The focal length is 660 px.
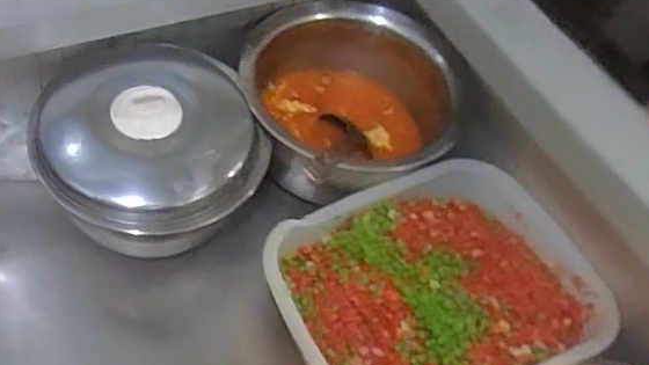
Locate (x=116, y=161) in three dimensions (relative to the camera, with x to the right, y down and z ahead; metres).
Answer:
(-0.222, -0.023, 0.679)

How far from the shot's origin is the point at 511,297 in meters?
0.772

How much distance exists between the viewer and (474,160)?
0.836 meters

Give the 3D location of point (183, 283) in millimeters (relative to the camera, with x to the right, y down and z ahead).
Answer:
(-171, 123, 780)

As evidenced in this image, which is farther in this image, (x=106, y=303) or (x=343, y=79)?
(x=343, y=79)

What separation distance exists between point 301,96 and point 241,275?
0.276 metres

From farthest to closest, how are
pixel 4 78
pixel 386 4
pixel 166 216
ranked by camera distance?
pixel 386 4, pixel 4 78, pixel 166 216

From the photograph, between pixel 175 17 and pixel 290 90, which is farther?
pixel 290 90

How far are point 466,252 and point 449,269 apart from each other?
0.029 m

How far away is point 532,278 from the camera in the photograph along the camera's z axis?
0.784 metres

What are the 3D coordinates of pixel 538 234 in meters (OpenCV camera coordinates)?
(0.230, 0.061, 0.817)

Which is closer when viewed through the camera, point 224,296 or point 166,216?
point 166,216

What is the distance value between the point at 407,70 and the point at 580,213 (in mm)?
263

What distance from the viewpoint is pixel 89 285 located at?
75.1cm

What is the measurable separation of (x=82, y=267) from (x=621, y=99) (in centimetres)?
60.5

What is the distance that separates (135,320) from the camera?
2.497ft

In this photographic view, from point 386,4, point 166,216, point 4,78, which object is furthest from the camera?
point 386,4

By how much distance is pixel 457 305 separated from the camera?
30.15 inches

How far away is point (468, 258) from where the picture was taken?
2.625 ft

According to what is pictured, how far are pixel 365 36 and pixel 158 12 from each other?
0.290 m

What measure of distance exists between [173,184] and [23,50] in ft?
0.703

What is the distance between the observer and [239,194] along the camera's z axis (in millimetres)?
685

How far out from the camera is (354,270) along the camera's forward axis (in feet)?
2.478
